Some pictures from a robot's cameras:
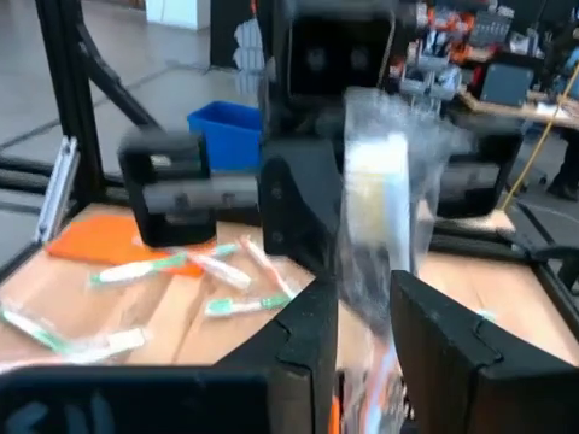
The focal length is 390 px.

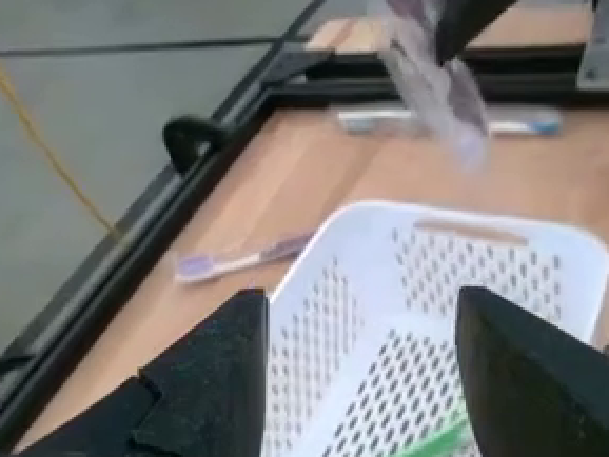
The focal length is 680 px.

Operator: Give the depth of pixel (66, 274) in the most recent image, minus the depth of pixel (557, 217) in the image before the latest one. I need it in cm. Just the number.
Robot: -61.4
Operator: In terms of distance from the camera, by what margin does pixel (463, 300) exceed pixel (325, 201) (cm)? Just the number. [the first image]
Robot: 37.6
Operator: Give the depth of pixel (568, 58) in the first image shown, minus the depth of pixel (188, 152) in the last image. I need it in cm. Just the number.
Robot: 164.7
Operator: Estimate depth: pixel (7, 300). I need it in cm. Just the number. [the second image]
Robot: 195.4
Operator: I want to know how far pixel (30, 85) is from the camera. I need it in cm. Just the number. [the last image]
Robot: 312.9
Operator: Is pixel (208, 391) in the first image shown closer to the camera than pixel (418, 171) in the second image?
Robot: yes
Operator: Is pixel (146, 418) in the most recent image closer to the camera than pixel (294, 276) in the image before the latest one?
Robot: yes
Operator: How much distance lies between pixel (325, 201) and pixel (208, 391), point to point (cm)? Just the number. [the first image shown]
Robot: 11.7
